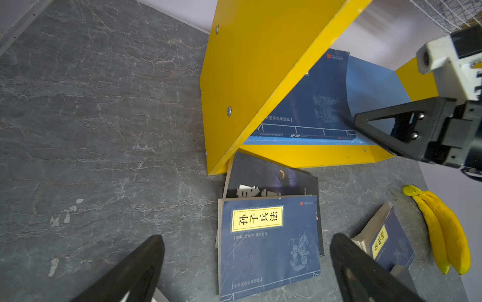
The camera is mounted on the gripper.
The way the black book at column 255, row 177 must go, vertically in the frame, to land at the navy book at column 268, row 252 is down.
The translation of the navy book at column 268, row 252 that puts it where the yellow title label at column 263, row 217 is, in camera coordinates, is 8 mm left, 51 mm up and 4 mm forward.
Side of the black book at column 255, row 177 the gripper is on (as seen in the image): left
